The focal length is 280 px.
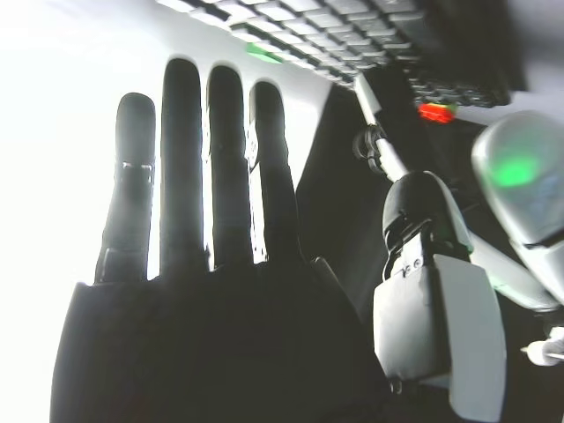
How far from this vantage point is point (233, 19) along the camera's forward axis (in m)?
0.156

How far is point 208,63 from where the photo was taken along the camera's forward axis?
337 mm

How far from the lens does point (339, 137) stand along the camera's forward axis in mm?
513

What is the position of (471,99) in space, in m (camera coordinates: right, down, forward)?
(0.150, -0.102, 0.215)

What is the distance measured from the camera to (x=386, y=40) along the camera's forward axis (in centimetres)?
14.2

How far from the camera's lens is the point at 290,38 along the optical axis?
0.548 feet

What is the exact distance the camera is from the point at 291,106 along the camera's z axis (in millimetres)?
443

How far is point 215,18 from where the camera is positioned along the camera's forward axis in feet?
0.516

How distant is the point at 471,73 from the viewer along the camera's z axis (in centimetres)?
16.6

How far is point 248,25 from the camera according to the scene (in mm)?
162
